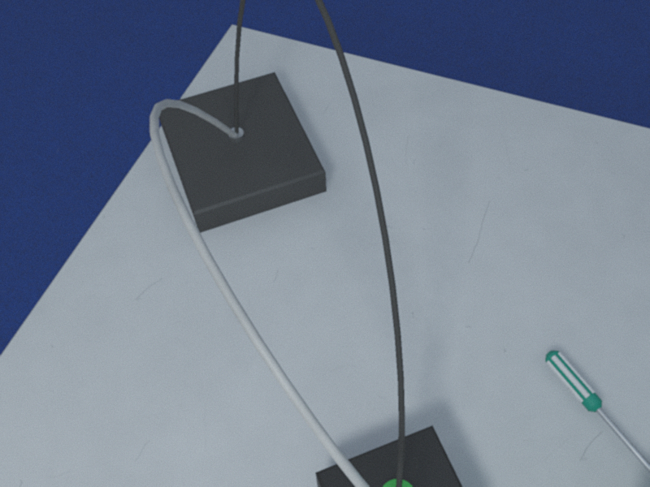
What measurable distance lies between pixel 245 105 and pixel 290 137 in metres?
0.057

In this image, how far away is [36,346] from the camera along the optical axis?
52.8 centimetres

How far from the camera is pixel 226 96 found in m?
0.626

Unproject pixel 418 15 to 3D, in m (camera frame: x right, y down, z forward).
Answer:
(0.230, -0.564, 1.729)

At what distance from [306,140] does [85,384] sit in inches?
10.31

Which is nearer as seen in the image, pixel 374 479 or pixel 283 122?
pixel 374 479

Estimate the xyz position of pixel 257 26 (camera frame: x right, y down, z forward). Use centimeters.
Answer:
(-16.8, -53.7, 172.5)

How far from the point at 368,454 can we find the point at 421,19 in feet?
4.845

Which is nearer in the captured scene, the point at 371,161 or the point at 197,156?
the point at 371,161

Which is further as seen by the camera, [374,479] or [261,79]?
[261,79]

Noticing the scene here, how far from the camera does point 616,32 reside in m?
1.674

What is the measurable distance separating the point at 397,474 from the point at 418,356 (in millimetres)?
123

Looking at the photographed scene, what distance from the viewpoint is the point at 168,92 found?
1609 millimetres

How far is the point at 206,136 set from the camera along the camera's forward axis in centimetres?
60.0

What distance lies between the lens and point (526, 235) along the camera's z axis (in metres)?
0.570

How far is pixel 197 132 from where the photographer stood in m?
0.602

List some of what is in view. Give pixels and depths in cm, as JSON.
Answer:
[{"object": "screwdriver", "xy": [587, 397], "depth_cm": 48.1}]

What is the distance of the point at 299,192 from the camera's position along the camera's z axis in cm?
58.5
